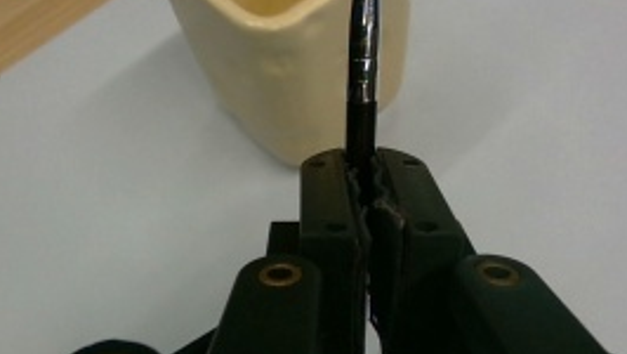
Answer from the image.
the cup near 284,24 depth estimate (centimetres): 16.9
the paintbrush near 361,46 range from camera (centimetres): 10.1
the surface at 48,95 farther than the surface at 326,71 by (centimetres): 10.9
depth of the surface at 498,22 (centimetres): 29.7
